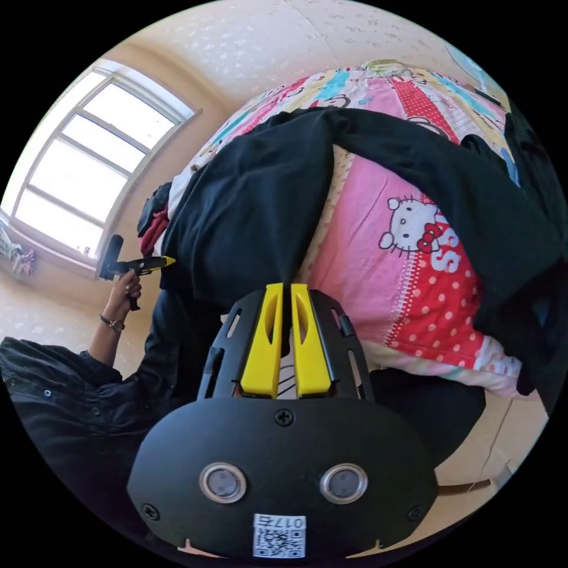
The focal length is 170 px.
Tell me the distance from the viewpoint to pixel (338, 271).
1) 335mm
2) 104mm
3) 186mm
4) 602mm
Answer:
3
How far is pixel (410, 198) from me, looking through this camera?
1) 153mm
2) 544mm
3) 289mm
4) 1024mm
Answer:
1
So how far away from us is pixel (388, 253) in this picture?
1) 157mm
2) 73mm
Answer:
1
